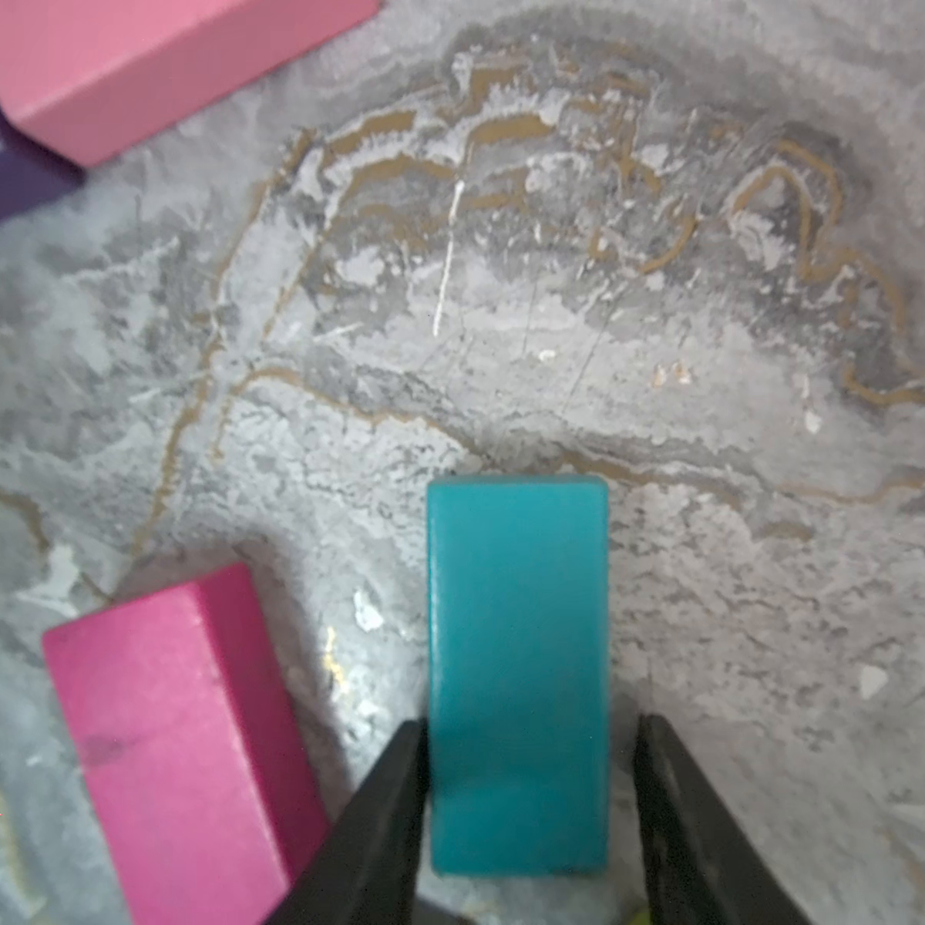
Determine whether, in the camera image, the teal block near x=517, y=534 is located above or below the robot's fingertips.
above
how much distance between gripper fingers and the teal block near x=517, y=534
about 4.3 centimeters
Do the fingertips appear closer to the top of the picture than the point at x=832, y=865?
yes
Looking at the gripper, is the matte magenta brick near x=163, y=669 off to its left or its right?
left
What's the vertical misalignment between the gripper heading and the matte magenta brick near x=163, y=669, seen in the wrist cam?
up 2.1 centimeters
